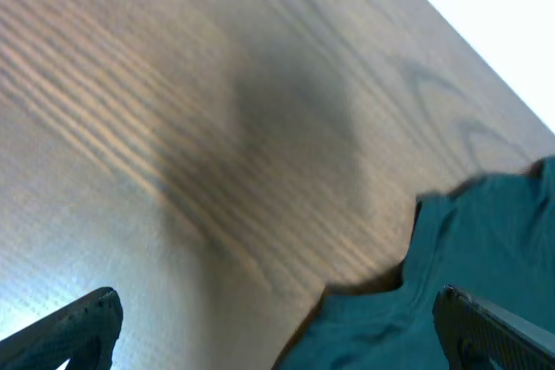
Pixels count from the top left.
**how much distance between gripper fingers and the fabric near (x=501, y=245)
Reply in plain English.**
Measured at the fingertips, my distance to the fabric is 13.6in.

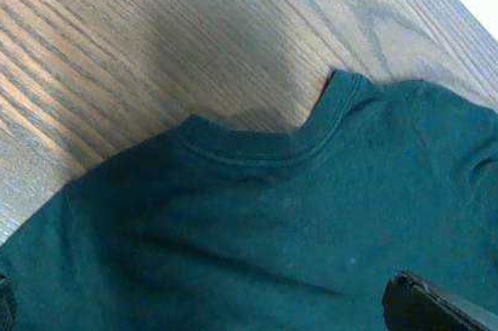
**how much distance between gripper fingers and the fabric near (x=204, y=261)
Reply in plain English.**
Measured at the fingertips, my distance to the fabric is 6.2in.

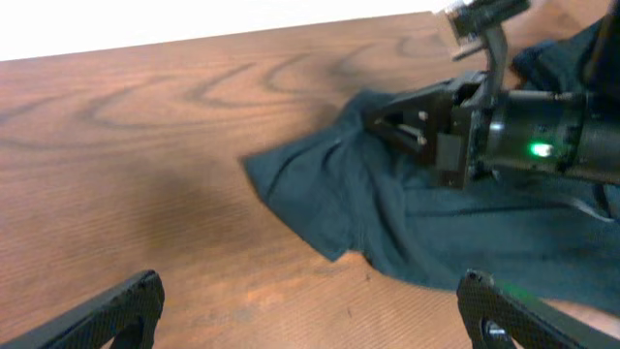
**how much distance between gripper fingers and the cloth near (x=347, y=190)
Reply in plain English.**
Measured at the fingertips, my distance to the cloth near (x=347, y=190) is 9.9in.

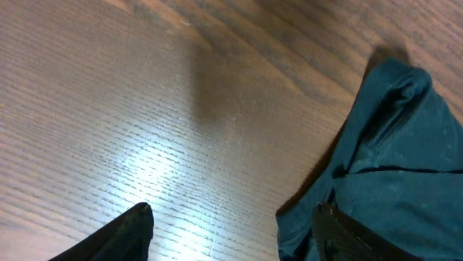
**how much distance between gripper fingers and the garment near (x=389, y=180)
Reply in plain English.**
Measured at the fingertips, my distance to the garment near (x=389, y=180) is 7.1in.

